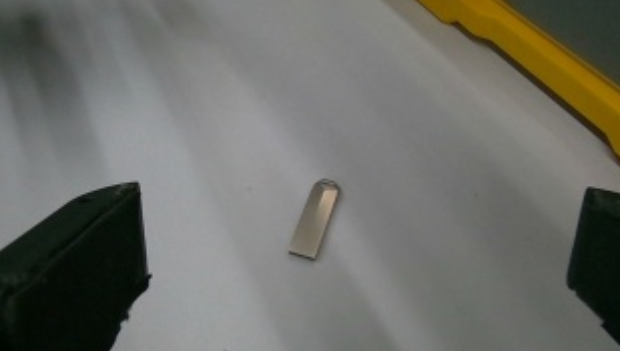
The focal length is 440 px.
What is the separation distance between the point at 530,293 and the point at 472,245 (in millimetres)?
28

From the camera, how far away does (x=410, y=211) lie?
196mm

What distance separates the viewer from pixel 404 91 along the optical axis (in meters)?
0.233

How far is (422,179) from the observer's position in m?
0.204

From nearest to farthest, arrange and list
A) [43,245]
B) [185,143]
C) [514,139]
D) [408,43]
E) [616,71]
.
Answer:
[43,245] < [616,71] < [514,139] < [185,143] < [408,43]

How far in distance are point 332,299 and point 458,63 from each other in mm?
148

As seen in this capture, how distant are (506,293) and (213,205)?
132 mm

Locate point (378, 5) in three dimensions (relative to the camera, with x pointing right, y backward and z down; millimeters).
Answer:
(43, -274, -109)

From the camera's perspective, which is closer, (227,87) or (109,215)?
(109,215)

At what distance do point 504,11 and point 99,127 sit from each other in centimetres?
22.8

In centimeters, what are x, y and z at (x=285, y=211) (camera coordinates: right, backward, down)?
(-1.1, -20.2, 1.7)

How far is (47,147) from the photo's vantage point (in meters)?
0.239

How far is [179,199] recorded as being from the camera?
8.35 inches

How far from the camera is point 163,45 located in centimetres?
27.5

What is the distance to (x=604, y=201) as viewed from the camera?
3.13 inches

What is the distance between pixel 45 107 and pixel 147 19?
88 mm

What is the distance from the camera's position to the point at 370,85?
238 mm

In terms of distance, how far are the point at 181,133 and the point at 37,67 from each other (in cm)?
12.2

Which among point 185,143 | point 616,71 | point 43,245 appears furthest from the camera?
point 185,143

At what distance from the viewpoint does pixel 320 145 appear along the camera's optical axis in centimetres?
22.0

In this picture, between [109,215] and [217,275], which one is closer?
[109,215]

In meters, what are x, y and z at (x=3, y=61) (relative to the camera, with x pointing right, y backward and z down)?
(-0.201, -0.282, -0.075)

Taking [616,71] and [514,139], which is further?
[514,139]
